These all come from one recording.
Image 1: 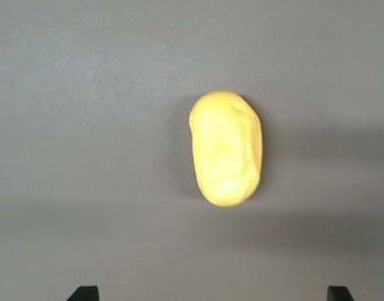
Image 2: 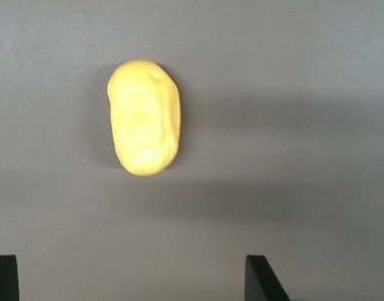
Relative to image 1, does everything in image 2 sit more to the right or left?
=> Left.
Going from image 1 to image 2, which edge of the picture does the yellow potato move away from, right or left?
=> Right.
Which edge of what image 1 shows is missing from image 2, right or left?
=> Left.
